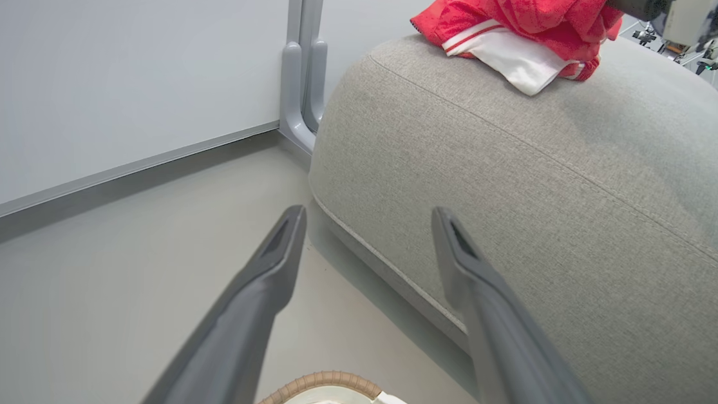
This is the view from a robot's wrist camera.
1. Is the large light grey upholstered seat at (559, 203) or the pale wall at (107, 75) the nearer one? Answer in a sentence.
From the camera's viewpoint, the closer of the large light grey upholstered seat at (559, 203) and the pale wall at (107, 75) is the large light grey upholstered seat.
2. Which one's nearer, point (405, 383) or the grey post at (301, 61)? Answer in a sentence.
The nearer to the camera, of point (405, 383) and the grey post at (301, 61), is point (405, 383).
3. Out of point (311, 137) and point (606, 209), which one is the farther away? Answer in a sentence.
When point (311, 137) and point (606, 209) are compared by camera distance, the farther is point (311, 137).
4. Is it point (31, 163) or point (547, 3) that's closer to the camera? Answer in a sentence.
When point (31, 163) and point (547, 3) are compared by distance to the camera, the closer is point (547, 3).
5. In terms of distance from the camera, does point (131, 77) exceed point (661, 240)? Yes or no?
yes
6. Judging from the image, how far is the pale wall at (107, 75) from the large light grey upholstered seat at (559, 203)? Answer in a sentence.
The large light grey upholstered seat at (559, 203) lies at a distance from the pale wall at (107, 75) of about 58 cm.
